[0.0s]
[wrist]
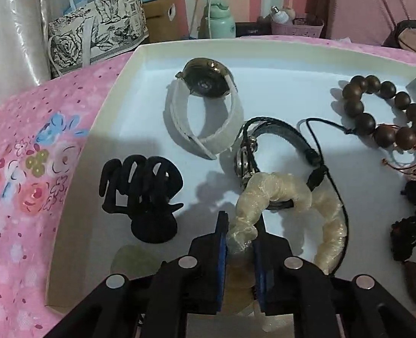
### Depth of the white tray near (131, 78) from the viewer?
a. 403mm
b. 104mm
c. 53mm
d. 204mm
d.

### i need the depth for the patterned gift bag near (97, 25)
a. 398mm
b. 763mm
a.

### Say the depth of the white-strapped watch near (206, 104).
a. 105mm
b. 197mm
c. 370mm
b.

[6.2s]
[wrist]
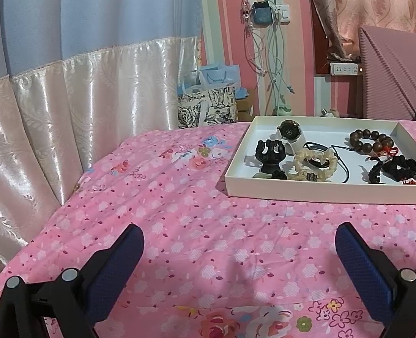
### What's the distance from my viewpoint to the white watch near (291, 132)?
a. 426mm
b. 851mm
a.

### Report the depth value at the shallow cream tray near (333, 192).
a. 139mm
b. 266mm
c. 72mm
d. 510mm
b.

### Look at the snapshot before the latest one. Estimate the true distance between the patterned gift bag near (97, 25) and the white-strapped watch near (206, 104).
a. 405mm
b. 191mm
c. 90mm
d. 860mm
a.

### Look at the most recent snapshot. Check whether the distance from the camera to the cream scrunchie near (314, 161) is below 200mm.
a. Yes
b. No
b.

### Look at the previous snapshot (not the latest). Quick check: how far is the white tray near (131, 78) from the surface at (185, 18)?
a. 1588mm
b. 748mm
b.

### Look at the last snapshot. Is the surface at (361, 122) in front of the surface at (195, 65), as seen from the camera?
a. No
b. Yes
b.

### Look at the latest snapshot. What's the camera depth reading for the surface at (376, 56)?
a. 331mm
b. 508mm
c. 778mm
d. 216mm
c.

